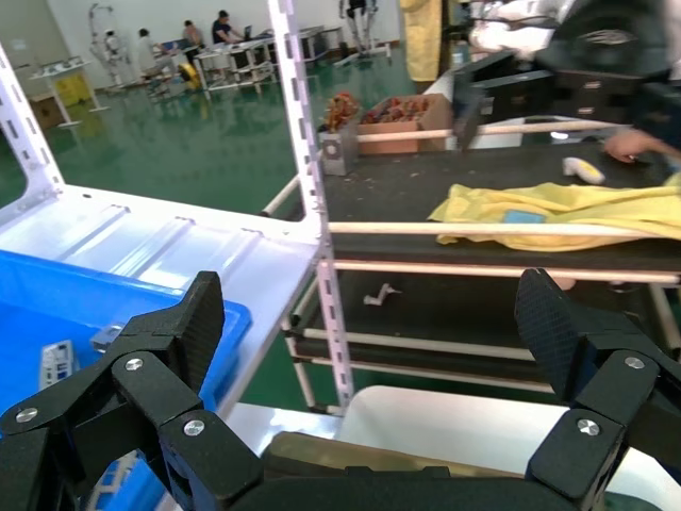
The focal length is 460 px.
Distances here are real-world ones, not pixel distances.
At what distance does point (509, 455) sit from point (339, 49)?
6.830 meters

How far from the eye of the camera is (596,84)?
27.0 cm

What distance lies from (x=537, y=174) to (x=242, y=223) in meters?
1.006

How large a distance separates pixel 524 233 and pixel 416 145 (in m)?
0.789

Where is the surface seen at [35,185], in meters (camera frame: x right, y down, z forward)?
(-0.510, -0.117, 0.772)

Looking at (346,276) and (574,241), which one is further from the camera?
(346,276)

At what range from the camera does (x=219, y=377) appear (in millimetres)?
428

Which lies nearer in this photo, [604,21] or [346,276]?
[604,21]

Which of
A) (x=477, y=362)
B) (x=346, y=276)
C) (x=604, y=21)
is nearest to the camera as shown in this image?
(x=604, y=21)

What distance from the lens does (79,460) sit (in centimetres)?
9.6

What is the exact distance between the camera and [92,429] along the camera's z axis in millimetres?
97

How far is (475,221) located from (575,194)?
0.793ft

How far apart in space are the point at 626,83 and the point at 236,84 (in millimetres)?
6986

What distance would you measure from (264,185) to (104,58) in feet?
13.918

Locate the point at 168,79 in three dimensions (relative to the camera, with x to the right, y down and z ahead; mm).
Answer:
(-2498, -2561, 6733)

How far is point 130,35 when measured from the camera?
656.3 centimetres

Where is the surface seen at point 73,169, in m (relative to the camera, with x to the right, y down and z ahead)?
(-2.653, -0.853, 4.595)

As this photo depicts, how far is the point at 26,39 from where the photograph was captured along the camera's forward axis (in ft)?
20.278

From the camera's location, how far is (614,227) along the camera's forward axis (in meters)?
0.945

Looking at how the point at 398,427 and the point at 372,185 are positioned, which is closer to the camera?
the point at 398,427

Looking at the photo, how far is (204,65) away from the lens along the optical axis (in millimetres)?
6568

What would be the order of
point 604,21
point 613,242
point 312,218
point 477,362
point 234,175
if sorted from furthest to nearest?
point 234,175 → point 477,362 → point 613,242 → point 312,218 → point 604,21

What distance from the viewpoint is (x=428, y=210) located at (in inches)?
51.40
